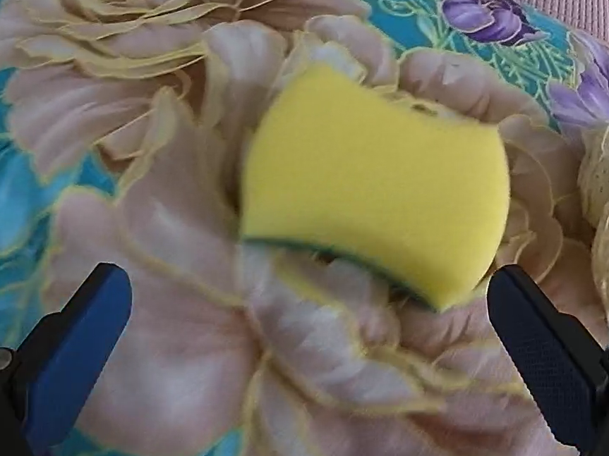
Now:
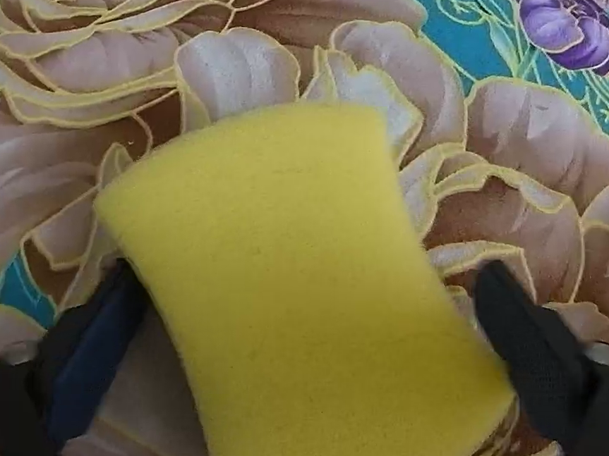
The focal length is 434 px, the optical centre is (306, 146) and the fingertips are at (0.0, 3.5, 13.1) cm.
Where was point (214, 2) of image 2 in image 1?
[225, 5]
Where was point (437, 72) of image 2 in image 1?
[378, 44]
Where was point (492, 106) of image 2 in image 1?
[417, 64]
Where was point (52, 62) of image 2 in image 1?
[112, 41]
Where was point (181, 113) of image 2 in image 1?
[207, 69]
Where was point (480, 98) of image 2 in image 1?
[408, 59]
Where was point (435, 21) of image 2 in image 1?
[377, 14]
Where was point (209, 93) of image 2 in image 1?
[226, 58]
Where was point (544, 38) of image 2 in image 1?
[460, 23]
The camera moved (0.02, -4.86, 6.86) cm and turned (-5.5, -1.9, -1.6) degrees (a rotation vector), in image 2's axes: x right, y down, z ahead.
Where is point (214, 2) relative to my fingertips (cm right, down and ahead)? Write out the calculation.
In image 1: (225, 5)
Lens distortion: too large to triangulate
Estimated depth ~ 16.2 cm
Right of the camera ~ -3.6 cm
Down from the camera ~ -5.7 cm
Offset = (right, down, depth) - fingertips = (-3.6, -5.7, 16.2) - (0.0, 3.5, 13.1) = (-3.6, -9.2, 3.1) cm
Between the fingers? no
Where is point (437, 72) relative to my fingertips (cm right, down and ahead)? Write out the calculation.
In image 1: (378, 44)
Lens distortion: small
Corrected for the turn = (378, 44) rotated by (5.5, 1.9, 1.6) degrees = (399, 0)
Parallax in y = 0 - 72 = -72 px
Pixels from centre = 0 - 146 = -146 px
Depth = (focal length * move down - pixels from centre * move ahead) / parallax = (434 * (-4.86) - (-146) * 6.86) / (-72) = (-2109.24 - (-1001.56)) / (-72) = -1107.68 / (-72) = 15.4 cm
Right of the camera ~ 4.9 cm
Down from the camera ~ -2.7 cm
Offset = (right, down, depth) - fingertips = (4.9, -2.7, 15.4) - (0.0, 3.5, 13.1) = (4.9, -6.2, 2.3) cm
Between the fingers? no
